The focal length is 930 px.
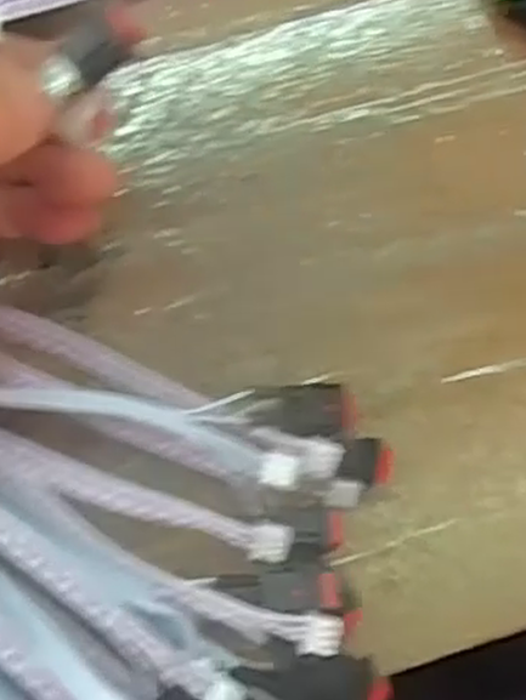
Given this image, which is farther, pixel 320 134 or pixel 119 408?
pixel 320 134

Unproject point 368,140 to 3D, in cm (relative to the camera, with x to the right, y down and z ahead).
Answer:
(3.2, -6.4, 28.5)

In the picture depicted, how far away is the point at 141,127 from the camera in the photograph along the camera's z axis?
27.4cm

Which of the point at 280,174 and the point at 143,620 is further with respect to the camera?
the point at 280,174

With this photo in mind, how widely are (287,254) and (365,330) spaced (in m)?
0.033

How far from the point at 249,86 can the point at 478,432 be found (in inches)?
4.95

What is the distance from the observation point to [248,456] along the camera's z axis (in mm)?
252

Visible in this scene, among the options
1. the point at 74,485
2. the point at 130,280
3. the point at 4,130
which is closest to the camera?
the point at 4,130

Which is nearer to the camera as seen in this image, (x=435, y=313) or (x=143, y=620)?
(x=143, y=620)

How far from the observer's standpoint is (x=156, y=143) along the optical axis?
0.900ft

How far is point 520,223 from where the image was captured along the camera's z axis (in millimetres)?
289

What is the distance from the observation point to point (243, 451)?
25.2 cm

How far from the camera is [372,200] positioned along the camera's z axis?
0.284m

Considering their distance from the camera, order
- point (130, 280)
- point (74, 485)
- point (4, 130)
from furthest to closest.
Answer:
point (130, 280), point (74, 485), point (4, 130)

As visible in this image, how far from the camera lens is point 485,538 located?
0.283 metres

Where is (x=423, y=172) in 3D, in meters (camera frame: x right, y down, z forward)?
(0.049, -0.054, 0.287)

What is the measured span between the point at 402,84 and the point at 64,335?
5.09 inches

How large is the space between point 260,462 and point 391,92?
12.2 centimetres

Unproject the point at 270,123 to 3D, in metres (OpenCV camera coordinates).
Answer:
(0.002, -0.070, 0.283)

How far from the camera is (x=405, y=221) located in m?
0.286

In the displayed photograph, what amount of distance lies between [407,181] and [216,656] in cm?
15.0

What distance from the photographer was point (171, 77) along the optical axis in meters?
0.280

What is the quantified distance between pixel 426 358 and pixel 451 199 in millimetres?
49
